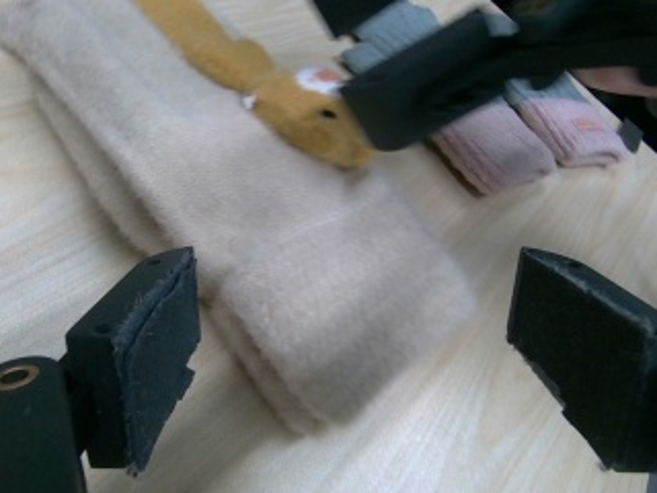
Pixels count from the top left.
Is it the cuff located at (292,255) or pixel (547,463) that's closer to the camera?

the cuff located at (292,255)

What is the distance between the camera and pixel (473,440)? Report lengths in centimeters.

16.3 cm

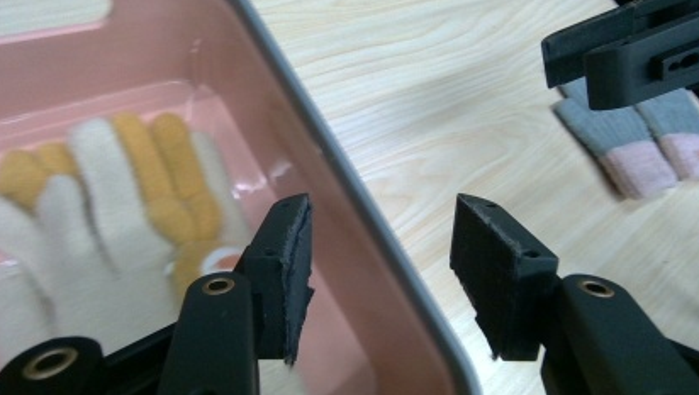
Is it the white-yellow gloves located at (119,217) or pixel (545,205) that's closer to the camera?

the white-yellow gloves located at (119,217)

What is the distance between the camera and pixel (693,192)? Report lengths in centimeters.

38.6 cm

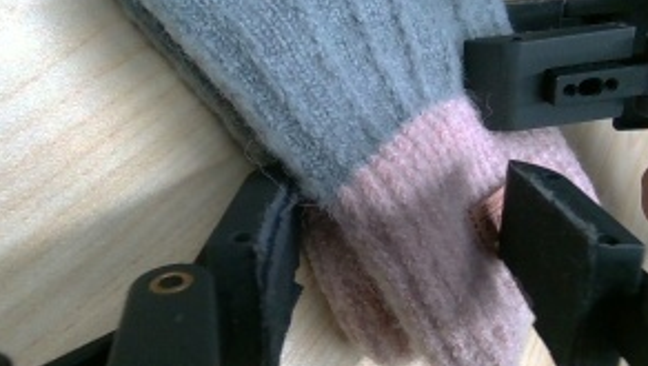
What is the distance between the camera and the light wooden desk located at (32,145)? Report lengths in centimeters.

8.7 cm

